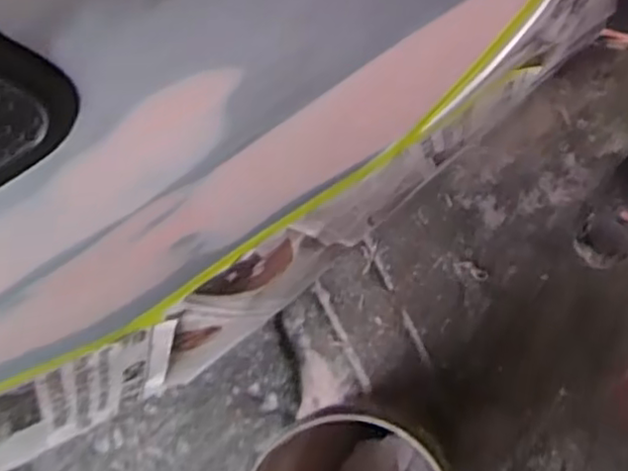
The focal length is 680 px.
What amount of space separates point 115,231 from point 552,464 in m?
0.93

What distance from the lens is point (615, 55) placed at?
1.23 meters

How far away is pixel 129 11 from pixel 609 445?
3.458 feet

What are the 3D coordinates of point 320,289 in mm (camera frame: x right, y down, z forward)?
(21, 92, 1273)

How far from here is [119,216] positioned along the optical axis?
1.501ft

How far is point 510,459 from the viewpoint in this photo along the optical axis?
1.13 meters

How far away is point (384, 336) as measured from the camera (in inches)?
48.78

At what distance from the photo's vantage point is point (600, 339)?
1124mm

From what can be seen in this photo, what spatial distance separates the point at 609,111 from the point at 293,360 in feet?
2.40

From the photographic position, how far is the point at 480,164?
1.22 meters

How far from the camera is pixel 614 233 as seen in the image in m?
1.13

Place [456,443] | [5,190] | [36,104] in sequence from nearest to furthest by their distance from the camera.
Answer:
[36,104]
[5,190]
[456,443]

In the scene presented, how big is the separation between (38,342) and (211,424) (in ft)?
2.31

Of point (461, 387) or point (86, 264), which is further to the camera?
point (461, 387)

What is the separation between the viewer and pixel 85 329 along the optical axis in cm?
60.2

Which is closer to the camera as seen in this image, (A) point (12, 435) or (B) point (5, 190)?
(B) point (5, 190)

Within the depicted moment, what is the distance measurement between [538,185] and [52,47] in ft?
3.33

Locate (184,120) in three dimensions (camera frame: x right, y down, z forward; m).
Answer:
(-0.072, -0.069, 0.405)

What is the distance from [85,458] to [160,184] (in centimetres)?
97.0

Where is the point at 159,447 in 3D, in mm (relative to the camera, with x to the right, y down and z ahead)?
(-247, 350, 1266)

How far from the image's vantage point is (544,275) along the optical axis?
3.806ft

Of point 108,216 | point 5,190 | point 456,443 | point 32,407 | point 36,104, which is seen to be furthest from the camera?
point 456,443

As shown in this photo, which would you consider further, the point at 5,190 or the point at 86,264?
the point at 86,264
